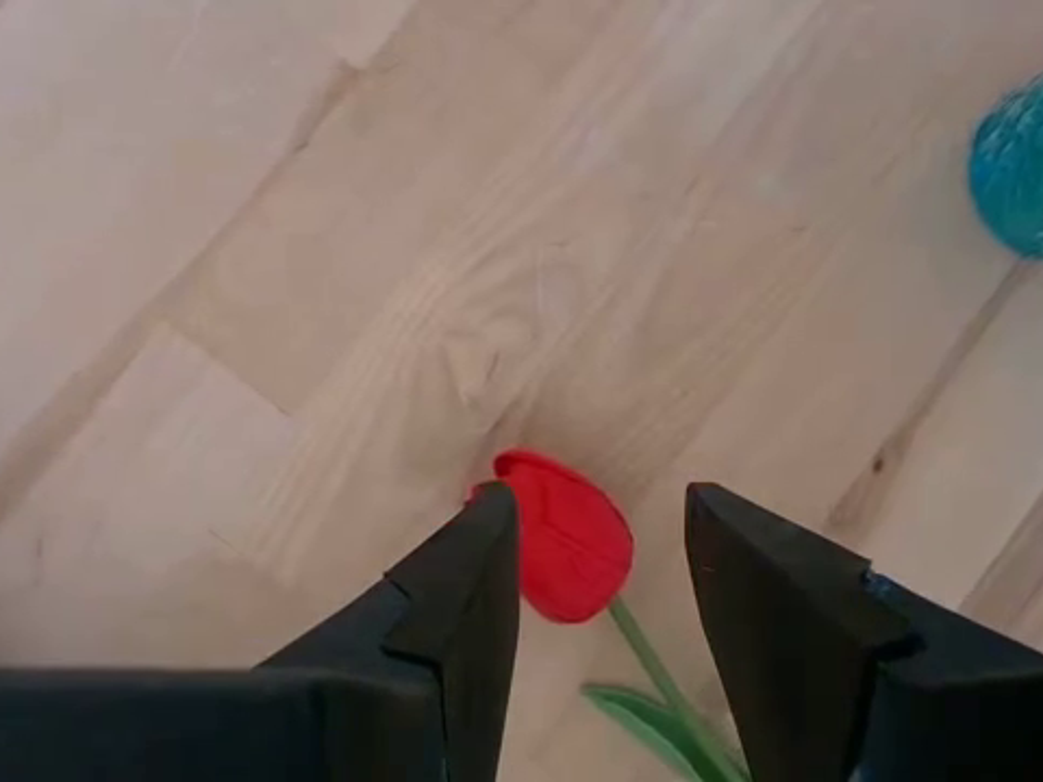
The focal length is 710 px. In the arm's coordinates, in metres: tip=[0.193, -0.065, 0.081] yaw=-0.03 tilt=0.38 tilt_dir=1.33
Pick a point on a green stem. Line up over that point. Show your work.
Green stem: pixel (631, 631)
Where the gripper would land: (551, 477)
Offset right in the picture ≈ 0.027 m
Offset up in the picture ≈ -0.048 m
Picture right, in the arm's axes = (cos(yaw), sin(yaw)) = (cos(-0.03), sin(-0.03)) = (1.000, -0.030)
Picture up, in the arm's axes = (-sin(yaw), cos(yaw)) = (0.030, 1.000)
Move = offset right × picture right + offset up × picture up = 0.027 × (1.000, -0.030) + (-0.048) × (0.030, 1.000) = (0.026, -0.049) m
Target = tip + move = (0.193, -0.065) + (0.026, -0.049) = (0.219, -0.114) m
Length of the move = √(0.026² + (-0.049)²) = 0.055 m
Lined up before the move (within 0.02 m)? 0.055 ≥ 0.02, so no
